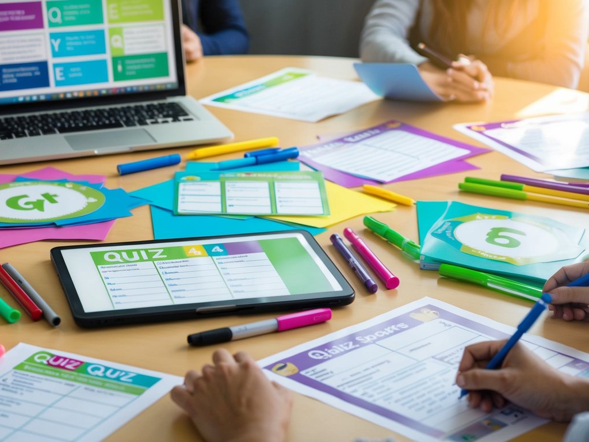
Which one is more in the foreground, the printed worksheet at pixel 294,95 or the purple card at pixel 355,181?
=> The purple card is nearer the lens.
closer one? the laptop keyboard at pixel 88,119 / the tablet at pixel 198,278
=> The nearer one is the tablet.
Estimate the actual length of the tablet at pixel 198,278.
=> Probably 10.1 in.
